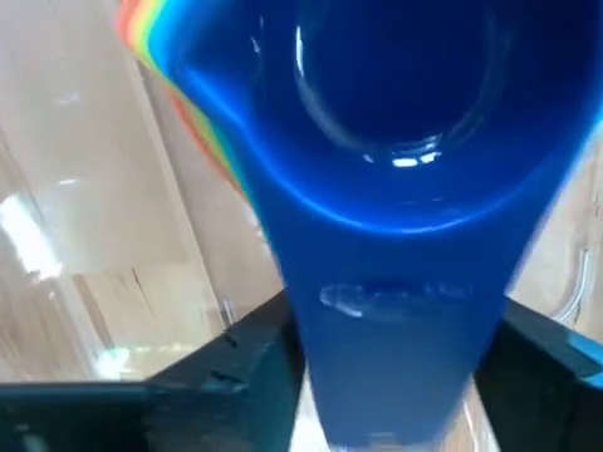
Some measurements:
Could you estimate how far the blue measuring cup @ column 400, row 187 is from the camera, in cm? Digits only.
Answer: 6.9
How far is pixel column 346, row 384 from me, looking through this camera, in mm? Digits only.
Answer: 86
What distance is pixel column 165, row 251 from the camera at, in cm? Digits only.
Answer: 15.9
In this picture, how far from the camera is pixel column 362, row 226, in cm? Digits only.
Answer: 6.3
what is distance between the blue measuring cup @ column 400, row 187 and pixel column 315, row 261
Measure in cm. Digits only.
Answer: 1.9
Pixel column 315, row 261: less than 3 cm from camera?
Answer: No
